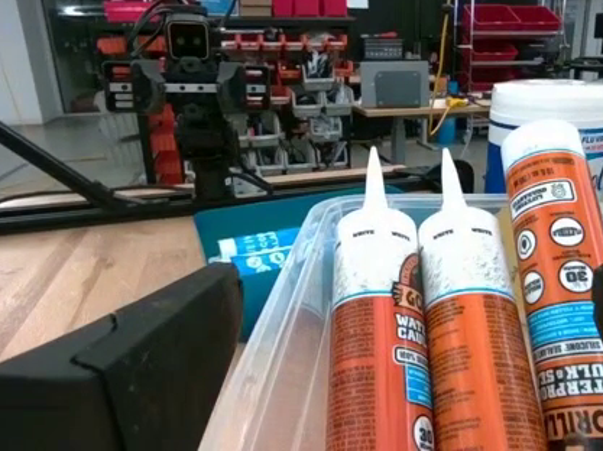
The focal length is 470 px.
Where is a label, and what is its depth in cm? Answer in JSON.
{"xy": [381, 415], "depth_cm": 19.5}
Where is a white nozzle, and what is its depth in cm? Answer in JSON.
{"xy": [451, 192], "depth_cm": 27.6}
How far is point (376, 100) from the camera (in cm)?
237.0
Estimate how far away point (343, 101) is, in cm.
228.0
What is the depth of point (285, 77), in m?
2.25
